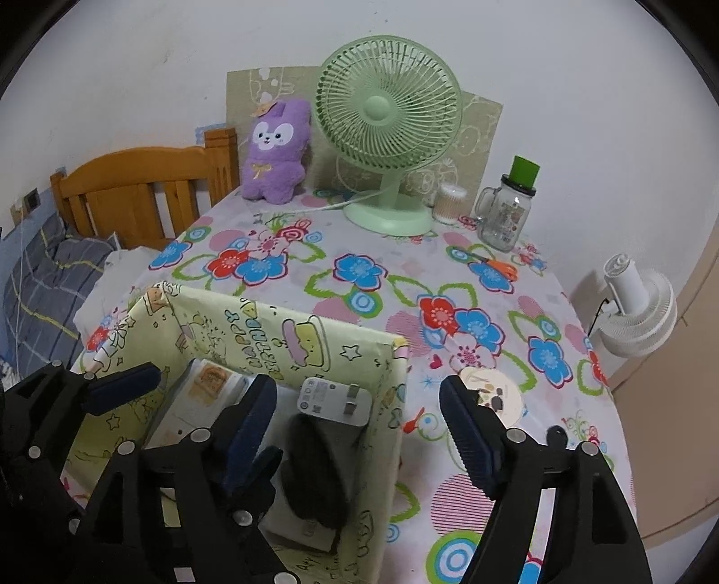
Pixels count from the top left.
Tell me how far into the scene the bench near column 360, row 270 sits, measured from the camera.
0.371 m

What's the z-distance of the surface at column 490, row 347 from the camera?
0.298 m

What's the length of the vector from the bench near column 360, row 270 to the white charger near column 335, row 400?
0.231 m

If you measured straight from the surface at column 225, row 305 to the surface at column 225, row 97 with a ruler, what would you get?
0.575 m

